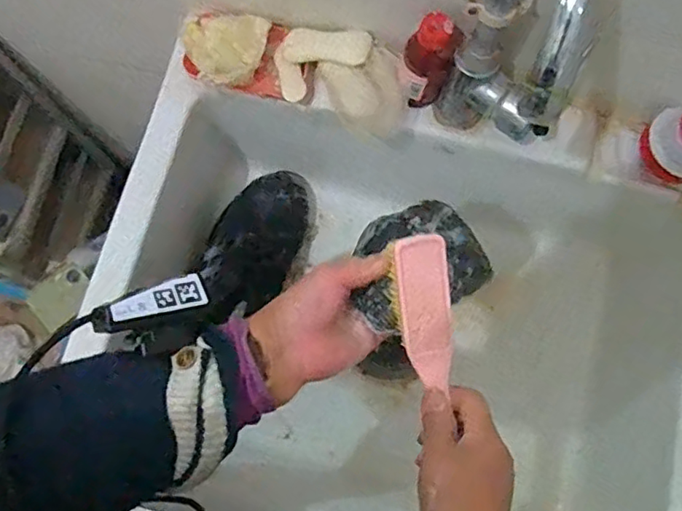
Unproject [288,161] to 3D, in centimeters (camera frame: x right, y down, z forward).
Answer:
(-6.5, -11.7, 73.6)

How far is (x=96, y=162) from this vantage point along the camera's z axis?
113.8 cm

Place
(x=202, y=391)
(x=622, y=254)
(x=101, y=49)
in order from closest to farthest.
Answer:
1. (x=202, y=391)
2. (x=622, y=254)
3. (x=101, y=49)

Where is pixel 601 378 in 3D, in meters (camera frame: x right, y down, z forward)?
(0.305, 0.144, 0.677)

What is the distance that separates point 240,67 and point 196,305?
0.909 feet

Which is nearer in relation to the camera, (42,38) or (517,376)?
(517,376)

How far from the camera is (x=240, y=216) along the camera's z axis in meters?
0.702

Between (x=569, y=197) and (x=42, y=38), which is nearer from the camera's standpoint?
(x=569, y=197)

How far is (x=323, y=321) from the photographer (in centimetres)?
42.6

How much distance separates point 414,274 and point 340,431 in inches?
13.07

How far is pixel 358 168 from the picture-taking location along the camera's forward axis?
75.2 centimetres

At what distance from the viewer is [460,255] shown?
0.447 metres

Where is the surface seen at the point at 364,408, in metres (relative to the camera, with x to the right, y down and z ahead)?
(0.029, 0.184, 0.701)

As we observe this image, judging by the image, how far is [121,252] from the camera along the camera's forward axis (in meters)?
0.568

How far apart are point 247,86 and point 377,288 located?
26.9 centimetres

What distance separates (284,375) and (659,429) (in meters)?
0.386

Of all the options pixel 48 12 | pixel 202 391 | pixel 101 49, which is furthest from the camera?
pixel 101 49

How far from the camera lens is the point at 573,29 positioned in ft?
0.896

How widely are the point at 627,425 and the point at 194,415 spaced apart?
1.500ft

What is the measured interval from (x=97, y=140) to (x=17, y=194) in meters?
0.195

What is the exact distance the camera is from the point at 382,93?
22.42 inches

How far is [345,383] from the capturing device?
2.338ft

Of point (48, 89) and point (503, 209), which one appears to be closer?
point (503, 209)
